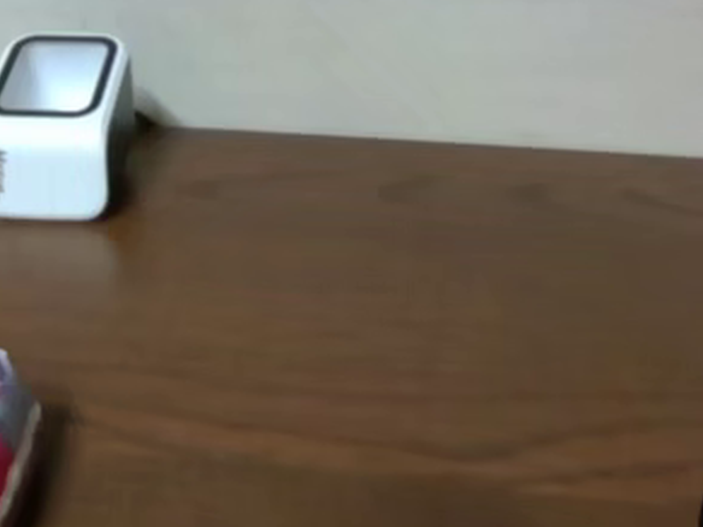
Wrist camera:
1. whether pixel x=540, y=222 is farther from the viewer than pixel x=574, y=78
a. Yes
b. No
b
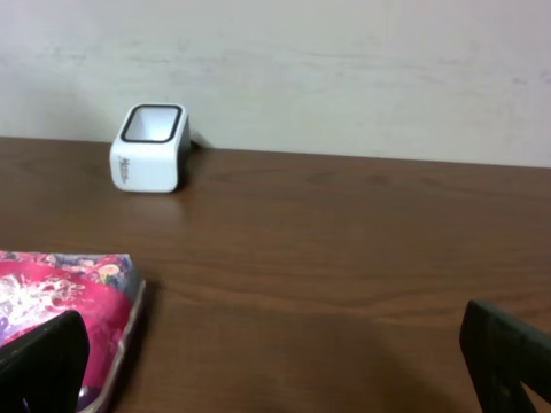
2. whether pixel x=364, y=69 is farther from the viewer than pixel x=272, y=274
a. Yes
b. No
a
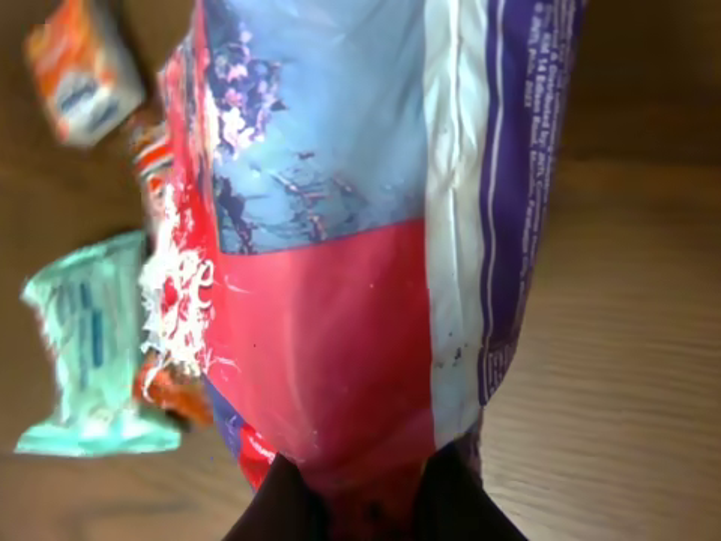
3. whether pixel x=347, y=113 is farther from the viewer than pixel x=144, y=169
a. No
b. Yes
a
